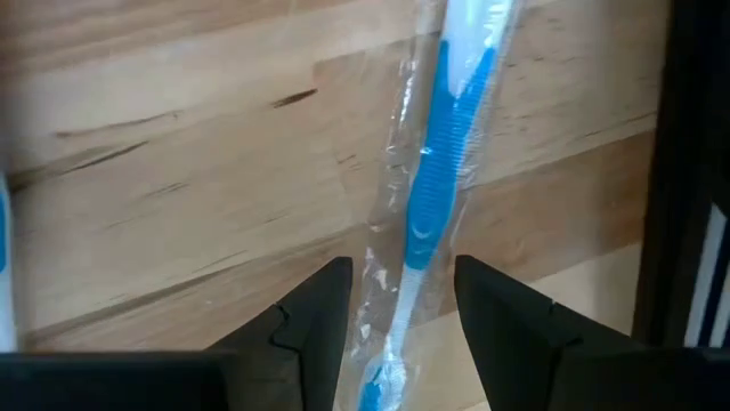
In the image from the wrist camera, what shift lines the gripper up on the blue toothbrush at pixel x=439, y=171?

7 mm right / 30 mm up

